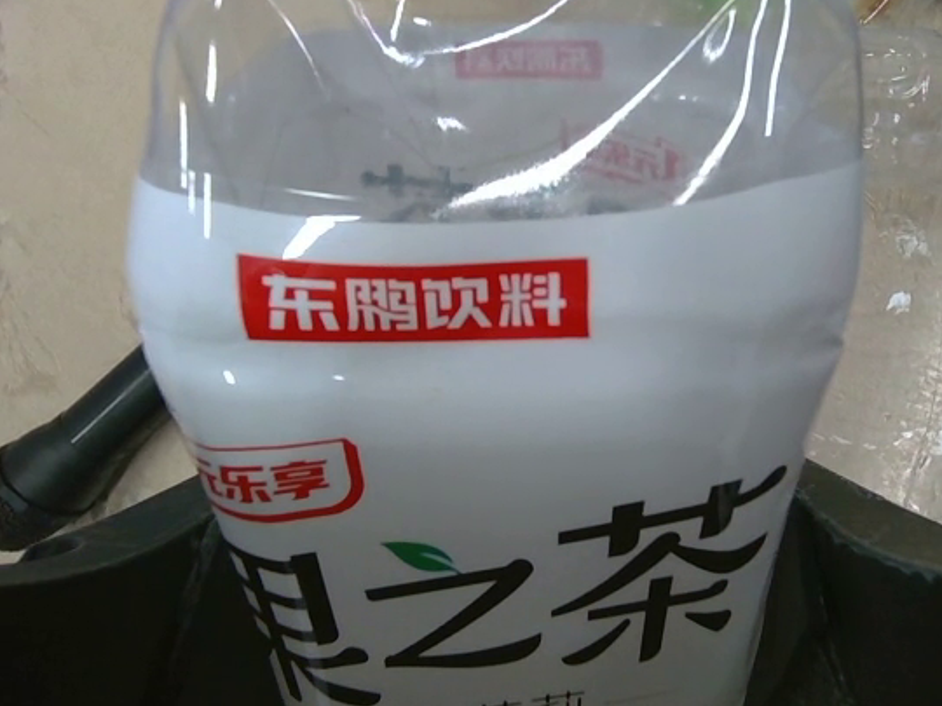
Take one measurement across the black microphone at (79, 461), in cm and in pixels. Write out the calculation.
True size ≈ 4.4 cm
Endpoints: (50, 422), (104, 495)
Size in pixels = sqrt((104 - 50)^2 + (495 - 422)^2) = 91 px
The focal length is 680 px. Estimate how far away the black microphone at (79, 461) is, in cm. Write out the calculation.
Distance = focal length * true size / size in pixels = 680 * 4.4 / 91 = 32.9 cm
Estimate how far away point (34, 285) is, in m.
0.39
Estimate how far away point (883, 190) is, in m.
0.30
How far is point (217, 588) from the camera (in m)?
0.08
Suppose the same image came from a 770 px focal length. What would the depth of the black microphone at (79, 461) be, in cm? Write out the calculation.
Distance = focal length * true size / size in pixels = 770 * 4.4 / 91 = 37.2 cm
